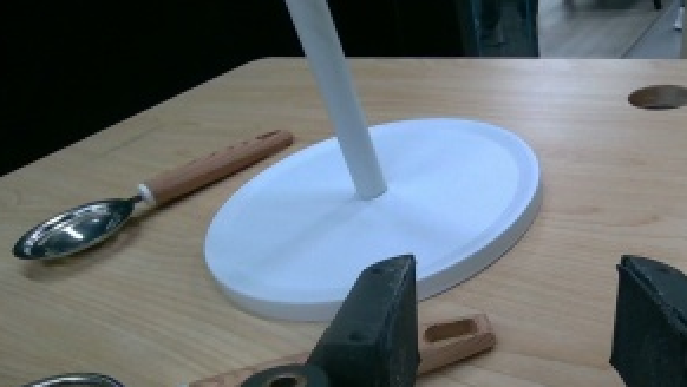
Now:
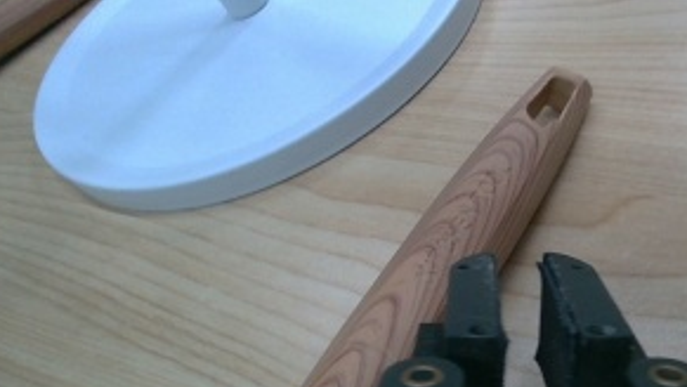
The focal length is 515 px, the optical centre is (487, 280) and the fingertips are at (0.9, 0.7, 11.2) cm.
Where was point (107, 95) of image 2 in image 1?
[260, 235]
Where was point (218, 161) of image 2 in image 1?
[342, 291]
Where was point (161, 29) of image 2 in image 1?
[305, 197]
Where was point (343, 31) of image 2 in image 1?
[439, 218]
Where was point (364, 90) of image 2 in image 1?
[454, 259]
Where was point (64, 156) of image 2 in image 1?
[225, 272]
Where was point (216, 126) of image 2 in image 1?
[341, 268]
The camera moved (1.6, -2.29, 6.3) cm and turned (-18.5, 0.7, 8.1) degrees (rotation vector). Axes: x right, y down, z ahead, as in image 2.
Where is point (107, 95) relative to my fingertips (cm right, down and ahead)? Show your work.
In image 1: (260, 235)
Lens distortion: small
With the camera's turn undone = (260, 235) rotated by (18.5, -0.7, -8.1) degrees = (218, 93)
Disparity in x = 218 - 107 = 111 px
Pixels from centre = 218 - 487 = -269 px
Depth = (focal length * move right - pixels from centre * move ahead) / disparity = (515 * 1.6 - (-269) * 6.3) / 111 = (824 - (-1694.7)) / 111 = 2518.7 / 111 = 22.7 cm
Right of the camera ≈ -17.0 cm
Down from the camera ≈ -8.2 cm
From the fingertips = (right, down, depth) - fingertips = (-17.0, -8.2, 22.7) - (0.9, 0.7, 11.2) = (-17.9, -8.9, 11.5) cm
Between the fingers? no
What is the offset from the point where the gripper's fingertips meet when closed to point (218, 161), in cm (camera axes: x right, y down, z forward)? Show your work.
In image 1: (342, 291)
Lens distortion: small
With the camera's turn undone = (342, 291) rotated by (18.5, -0.7, -8.1) degrees = (320, 143)
Disparity in x = 320 - 218 = 102 px
Pixels from centre = 320 - 487 = -167 px
Depth = (focal length * move right - pixels from centre * move ahead) / disparity = (515 * 1.6 - (-167) * 6.3) / 102 = (824 - (-1052.1)) / 102 = 1876.1 / 102 = 18.4 cm
Right of the camera = (x - centre x) * depth / focal length = (218 - 487) * 18.4 / 515 = -9.6 cm
Down from the camera = (y - centre y) * depth / focal length = (161 - 280) * 18.4 / 515 = -4.3 cm
From the fingertips = (right, down, depth) - fingertips = (-9.6, -4.3, 18.4) - (0.9, 0.7, 11.2) = (-10.5, -5.0, 7.2) cm
Between the fingers? no
